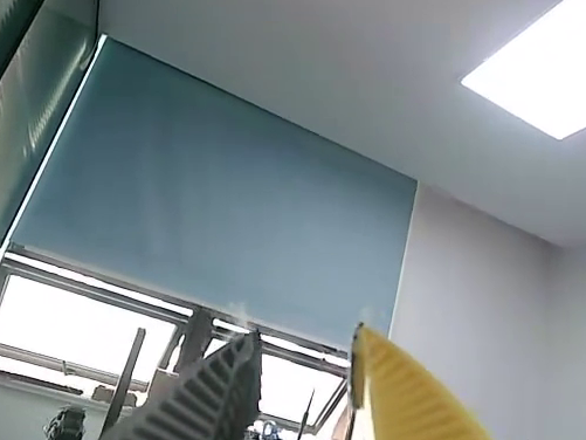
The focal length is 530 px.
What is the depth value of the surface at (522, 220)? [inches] Approximately 129.1in.
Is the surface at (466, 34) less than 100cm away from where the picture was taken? Nope.
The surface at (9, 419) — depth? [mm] The depth is 2184mm.
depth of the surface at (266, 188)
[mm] The depth is 2802mm.
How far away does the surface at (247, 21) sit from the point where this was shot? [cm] About 240.6cm.
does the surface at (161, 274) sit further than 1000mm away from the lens Yep.
